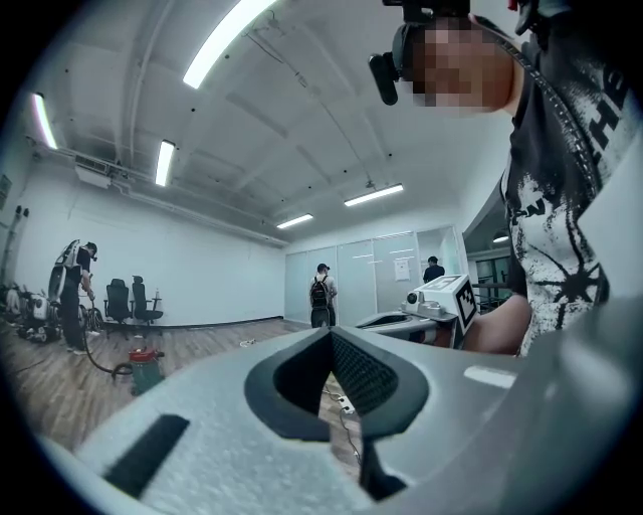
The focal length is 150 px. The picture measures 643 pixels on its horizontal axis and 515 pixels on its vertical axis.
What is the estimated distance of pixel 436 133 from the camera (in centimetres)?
207.2

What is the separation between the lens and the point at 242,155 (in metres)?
2.717

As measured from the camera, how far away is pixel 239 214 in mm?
4346

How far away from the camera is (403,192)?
12.054ft

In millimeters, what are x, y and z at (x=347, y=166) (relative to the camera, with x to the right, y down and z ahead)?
(467, -2050, 3198)

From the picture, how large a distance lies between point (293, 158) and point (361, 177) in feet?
5.281

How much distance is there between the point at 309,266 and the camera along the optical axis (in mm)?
4998

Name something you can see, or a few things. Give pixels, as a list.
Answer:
- distance (323, 297)

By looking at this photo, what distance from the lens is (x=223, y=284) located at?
383.8cm

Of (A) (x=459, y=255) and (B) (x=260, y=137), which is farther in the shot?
(A) (x=459, y=255)

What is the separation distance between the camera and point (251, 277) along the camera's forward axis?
4.633 m

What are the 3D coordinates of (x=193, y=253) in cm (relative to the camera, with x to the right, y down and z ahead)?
(-353.5, -2.0, 323.6)

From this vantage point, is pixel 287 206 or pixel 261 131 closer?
pixel 261 131

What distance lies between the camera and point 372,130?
2183mm

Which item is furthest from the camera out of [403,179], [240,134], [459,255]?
[403,179]

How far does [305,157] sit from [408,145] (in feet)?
7.104

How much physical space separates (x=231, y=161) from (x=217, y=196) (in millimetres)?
1574

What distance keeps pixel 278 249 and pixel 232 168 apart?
10.896 ft
